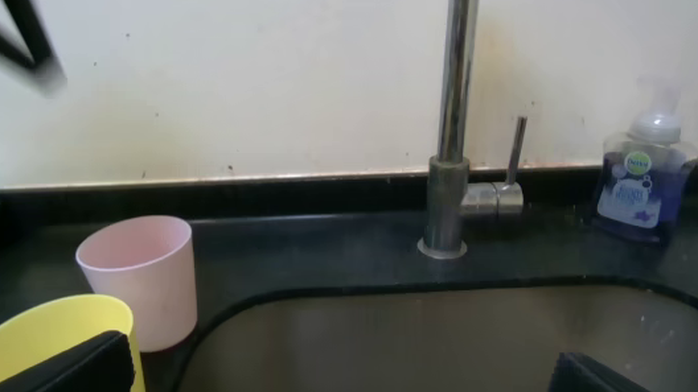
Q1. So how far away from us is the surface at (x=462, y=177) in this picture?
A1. 37.6 centimetres

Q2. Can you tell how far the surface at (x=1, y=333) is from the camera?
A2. 21.9 centimetres

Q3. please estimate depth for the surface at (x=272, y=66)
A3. 43.8 centimetres

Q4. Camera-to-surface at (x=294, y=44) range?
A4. 43.0 centimetres

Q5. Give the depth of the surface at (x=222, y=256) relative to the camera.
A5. 42.3 centimetres

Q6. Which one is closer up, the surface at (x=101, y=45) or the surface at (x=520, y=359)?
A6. the surface at (x=520, y=359)

